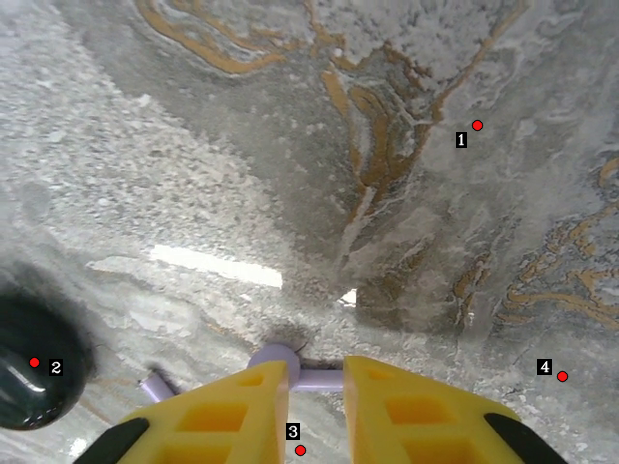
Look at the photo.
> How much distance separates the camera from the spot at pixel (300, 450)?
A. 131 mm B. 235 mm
A
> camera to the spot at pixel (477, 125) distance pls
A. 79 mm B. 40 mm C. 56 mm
A
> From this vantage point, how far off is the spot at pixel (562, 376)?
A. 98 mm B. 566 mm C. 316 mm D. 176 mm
A
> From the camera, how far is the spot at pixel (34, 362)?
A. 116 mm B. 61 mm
A
